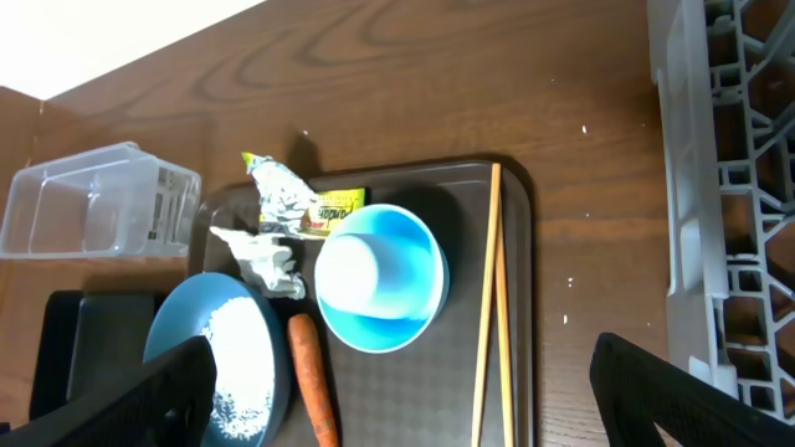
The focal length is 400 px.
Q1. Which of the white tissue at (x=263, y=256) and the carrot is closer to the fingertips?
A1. The carrot

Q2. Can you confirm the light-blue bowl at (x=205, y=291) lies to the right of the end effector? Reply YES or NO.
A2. NO

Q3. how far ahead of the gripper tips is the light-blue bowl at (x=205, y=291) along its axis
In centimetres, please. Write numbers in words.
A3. Thirty centimetres

